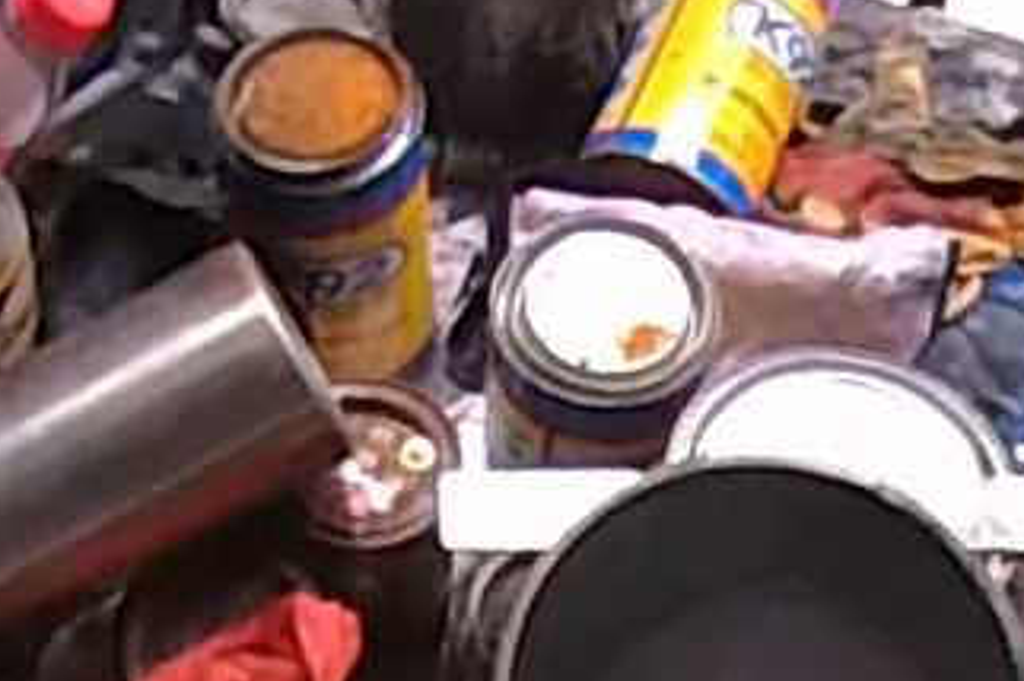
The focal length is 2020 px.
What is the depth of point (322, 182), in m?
0.698
